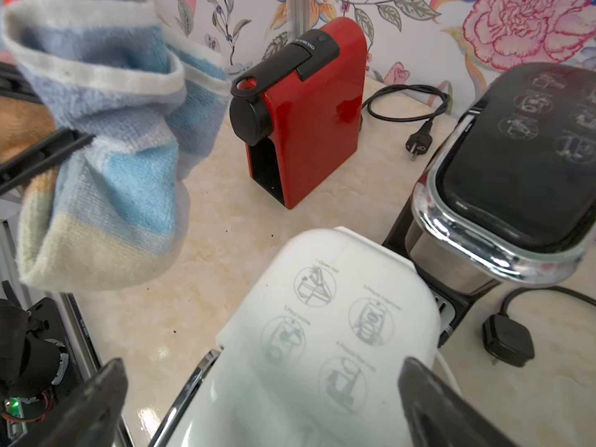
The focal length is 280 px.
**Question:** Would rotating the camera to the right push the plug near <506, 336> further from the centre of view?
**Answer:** no

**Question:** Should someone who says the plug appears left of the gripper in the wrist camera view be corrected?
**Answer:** yes

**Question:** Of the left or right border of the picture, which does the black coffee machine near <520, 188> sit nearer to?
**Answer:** right

